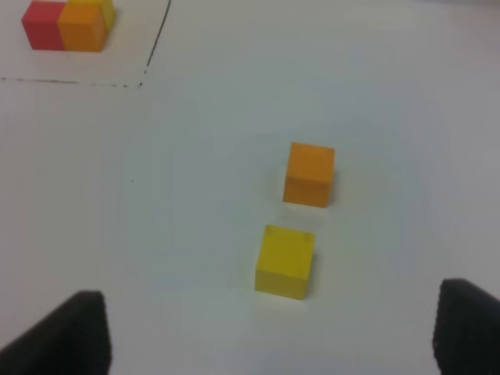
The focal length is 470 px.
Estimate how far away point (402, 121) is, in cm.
51.9
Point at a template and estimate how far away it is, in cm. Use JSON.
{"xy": [69, 24], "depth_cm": 56.4}
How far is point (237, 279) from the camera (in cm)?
39.3
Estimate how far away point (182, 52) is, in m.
0.594
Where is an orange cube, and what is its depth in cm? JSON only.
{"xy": [310, 173], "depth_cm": 41.6}
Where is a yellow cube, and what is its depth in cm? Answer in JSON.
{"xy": [284, 261], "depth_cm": 36.3}
